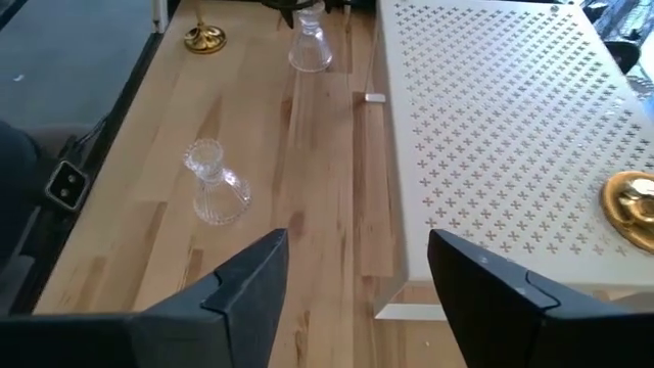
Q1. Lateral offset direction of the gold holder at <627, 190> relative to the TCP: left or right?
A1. That's right.

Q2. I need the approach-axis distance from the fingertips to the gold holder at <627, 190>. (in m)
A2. 0.128 m ahead.

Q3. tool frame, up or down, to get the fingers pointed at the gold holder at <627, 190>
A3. The gripper should go down.

